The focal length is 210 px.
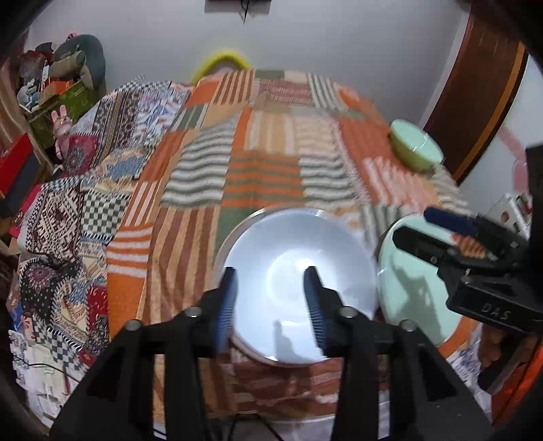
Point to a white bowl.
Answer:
(298,281)

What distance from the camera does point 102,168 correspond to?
428mm

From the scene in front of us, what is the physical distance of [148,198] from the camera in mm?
337

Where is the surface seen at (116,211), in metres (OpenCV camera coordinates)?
(-0.376, -0.018, 0.401)

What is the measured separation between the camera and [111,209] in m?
0.39

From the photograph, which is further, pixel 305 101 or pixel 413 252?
pixel 305 101

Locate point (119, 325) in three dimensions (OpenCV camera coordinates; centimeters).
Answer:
(-18.7, 13.0, 18.0)

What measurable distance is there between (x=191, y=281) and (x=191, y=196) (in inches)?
5.00

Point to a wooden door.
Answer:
(474,102)

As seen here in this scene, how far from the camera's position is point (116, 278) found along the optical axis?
0.22m

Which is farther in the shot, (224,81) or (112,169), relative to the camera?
(224,81)

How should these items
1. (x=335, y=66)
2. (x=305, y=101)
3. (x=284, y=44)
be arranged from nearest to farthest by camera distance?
(x=305, y=101) < (x=284, y=44) < (x=335, y=66)

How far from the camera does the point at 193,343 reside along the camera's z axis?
63mm

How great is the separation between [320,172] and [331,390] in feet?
1.00

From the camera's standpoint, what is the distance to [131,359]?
46mm

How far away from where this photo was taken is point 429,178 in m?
0.36

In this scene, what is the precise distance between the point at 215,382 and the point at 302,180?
29.1 cm

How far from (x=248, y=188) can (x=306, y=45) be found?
4.803ft

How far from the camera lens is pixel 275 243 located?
0.20 metres
